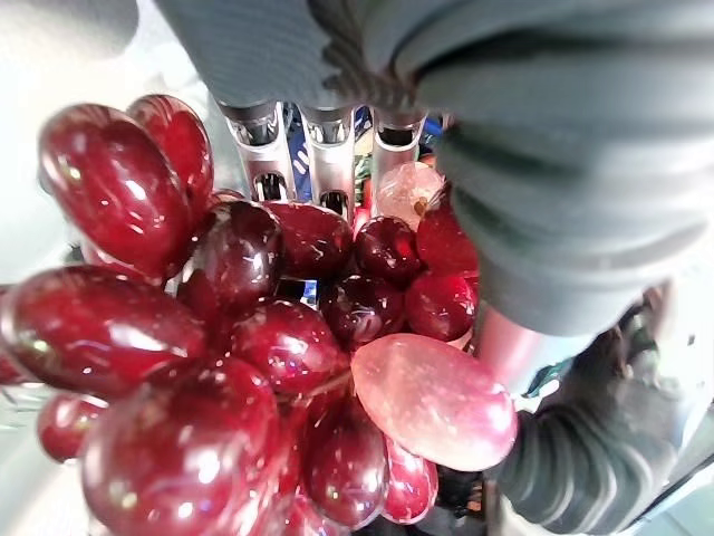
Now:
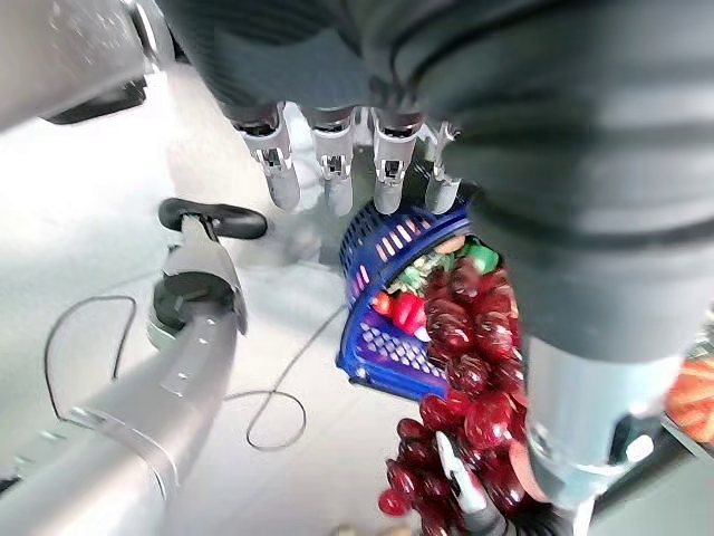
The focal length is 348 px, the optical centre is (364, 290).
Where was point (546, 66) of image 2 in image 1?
on the gripper
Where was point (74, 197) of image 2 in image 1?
out of view
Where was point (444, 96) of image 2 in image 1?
on the gripper
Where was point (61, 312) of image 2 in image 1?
out of view
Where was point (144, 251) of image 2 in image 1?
[50, 240]
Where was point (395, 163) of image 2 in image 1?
moved
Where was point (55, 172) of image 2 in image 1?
out of view
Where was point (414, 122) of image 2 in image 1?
on the gripper
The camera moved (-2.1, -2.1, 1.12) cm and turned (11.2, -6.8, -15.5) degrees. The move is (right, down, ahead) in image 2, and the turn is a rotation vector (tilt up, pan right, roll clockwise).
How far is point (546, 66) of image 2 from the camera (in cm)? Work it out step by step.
Match in image 1: it moves with the camera, so can't triangulate
Depth ≈ 4.3 cm
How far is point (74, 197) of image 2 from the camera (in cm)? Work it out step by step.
Match in image 1: out of view, so can't triangulate
Depth ≈ 62.6 cm
